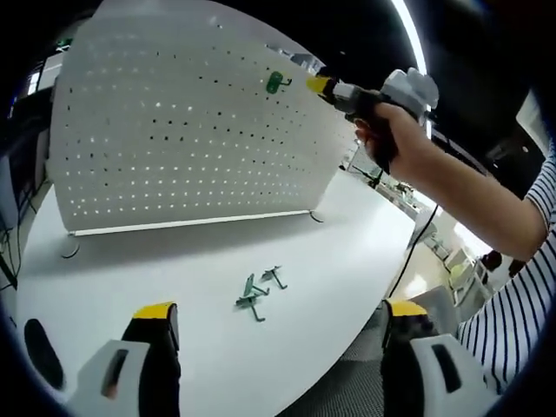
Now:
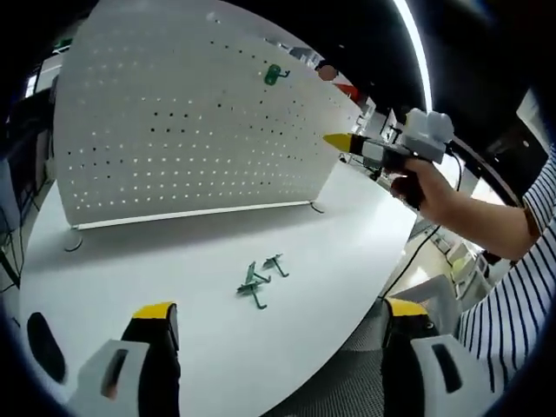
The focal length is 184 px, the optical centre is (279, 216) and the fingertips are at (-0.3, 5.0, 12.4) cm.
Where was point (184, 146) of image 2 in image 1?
[183, 154]
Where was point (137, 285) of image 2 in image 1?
[136, 293]
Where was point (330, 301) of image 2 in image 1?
[329, 313]
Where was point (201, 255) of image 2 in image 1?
[199, 266]
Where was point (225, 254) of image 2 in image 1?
[224, 266]
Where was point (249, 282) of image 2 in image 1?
[248, 295]
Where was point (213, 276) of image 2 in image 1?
[211, 288]
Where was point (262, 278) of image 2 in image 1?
[261, 290]
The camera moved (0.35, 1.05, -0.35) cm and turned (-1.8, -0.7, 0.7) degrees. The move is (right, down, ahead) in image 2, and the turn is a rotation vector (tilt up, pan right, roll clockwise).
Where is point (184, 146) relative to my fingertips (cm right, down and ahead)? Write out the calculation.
In image 1: (183, 154)
Lens distortion: too large to triangulate
Depth by eye ≈ 26.5 cm
Right of the camera ≈ -16.0 cm
Down from the camera ≈ -11.8 cm
From the fingertips = (right, down, depth) - fingertips = (-16.0, -11.8, 26.5) - (-0.3, 5.0, 12.4) = (-15.7, -16.8, 14.1) cm
Is that point where the fingertips would close? no
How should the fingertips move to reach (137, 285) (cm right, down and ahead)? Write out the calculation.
In image 1: (136, 293)
Lens distortion: too large to triangulate
Depth by eye ≈ 19.6 cm
Right of the camera ≈ -20.7 cm
Down from the camera ≈ 10.1 cm
From the fingertips = (right, down, depth) - fingertips = (-20.7, 10.1, 19.6) - (-0.3, 5.0, 12.4) = (-20.4, 5.1, 7.2) cm
Is that point where the fingertips would close? no
